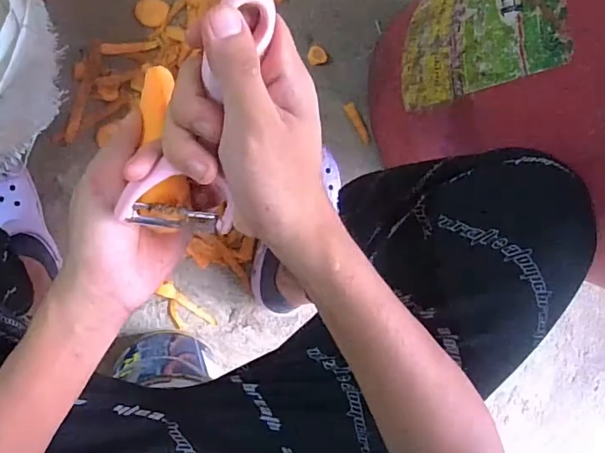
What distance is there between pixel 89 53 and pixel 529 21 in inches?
21.43

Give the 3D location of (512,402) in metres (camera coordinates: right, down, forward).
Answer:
(0.443, 0.322, 0.925)

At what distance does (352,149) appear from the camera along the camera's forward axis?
0.749 m

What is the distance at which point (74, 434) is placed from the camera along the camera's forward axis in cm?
32.8

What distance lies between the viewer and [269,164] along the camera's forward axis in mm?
231

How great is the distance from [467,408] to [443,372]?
30 millimetres

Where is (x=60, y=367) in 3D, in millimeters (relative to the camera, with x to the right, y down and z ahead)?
(-142, 85, 274)

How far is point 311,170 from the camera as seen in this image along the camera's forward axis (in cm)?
24.9

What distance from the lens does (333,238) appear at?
264 mm

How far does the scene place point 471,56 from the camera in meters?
0.468

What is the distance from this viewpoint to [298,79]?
0.795 ft

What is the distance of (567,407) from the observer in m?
0.979

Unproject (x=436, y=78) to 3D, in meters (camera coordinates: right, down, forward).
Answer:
(0.155, -0.156, 0.536)

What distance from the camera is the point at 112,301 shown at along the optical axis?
0.910 ft
